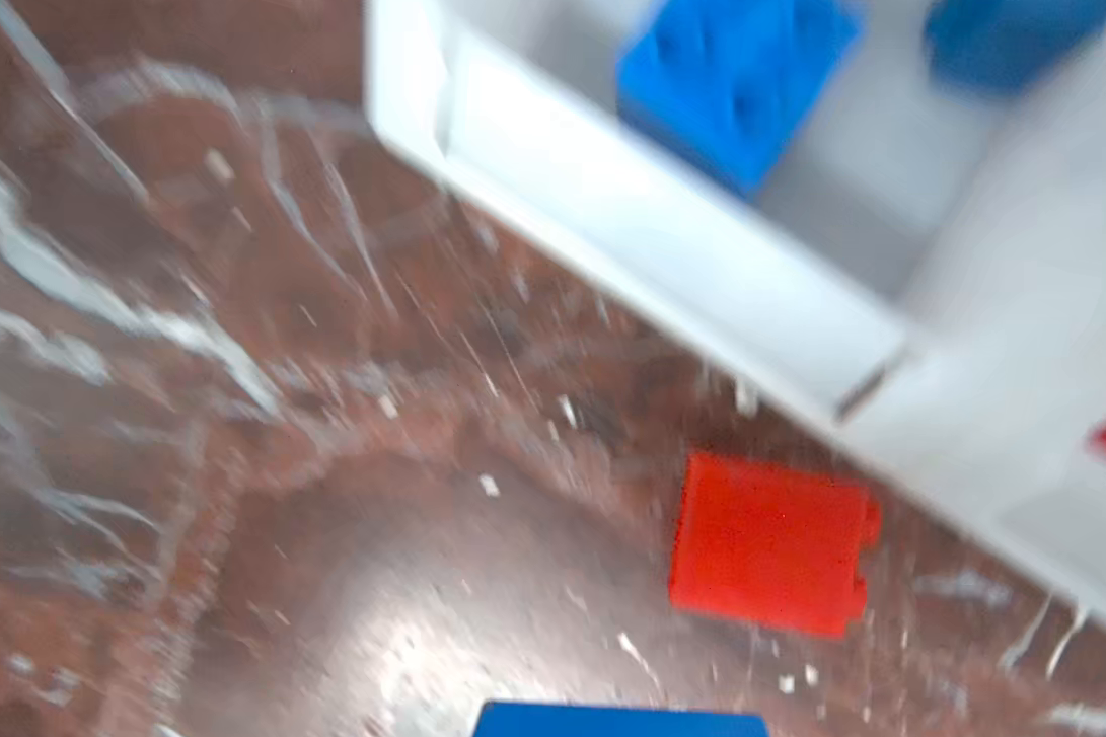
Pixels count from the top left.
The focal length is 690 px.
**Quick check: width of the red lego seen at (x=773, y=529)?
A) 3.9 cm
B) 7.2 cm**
A

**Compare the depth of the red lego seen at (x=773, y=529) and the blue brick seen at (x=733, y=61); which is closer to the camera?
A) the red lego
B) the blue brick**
B

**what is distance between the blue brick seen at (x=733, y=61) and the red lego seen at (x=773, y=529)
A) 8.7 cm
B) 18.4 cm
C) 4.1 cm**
A

